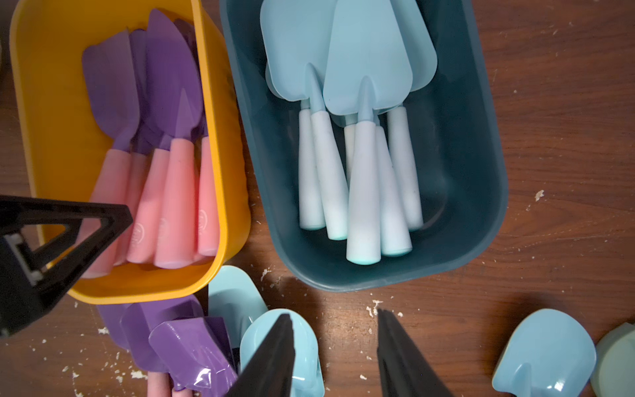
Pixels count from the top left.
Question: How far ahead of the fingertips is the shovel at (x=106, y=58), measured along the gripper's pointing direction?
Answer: 19.2 cm.

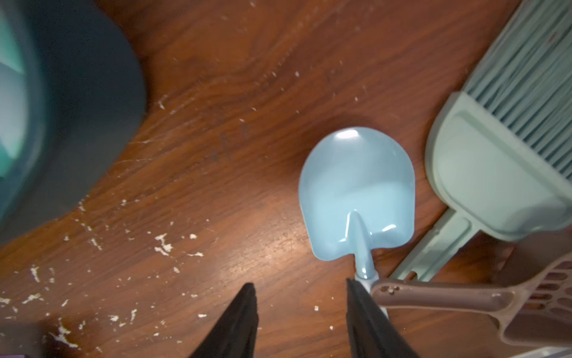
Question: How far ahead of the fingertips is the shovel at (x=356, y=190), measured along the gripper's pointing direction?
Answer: 6.3 cm.

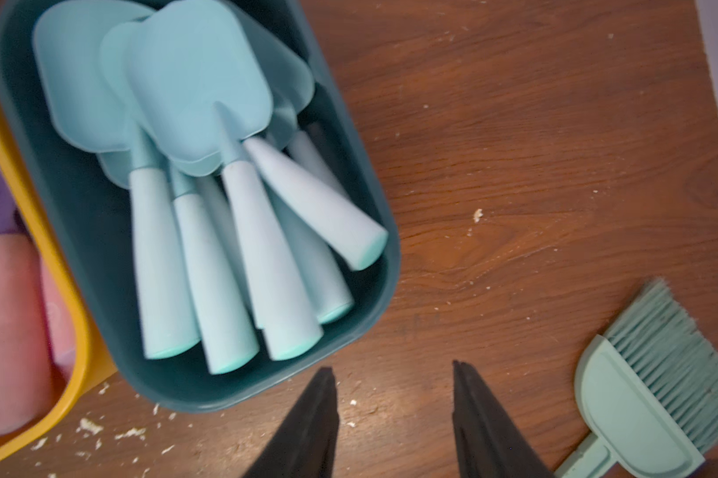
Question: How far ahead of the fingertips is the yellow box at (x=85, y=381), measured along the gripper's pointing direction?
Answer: 4.6 cm.

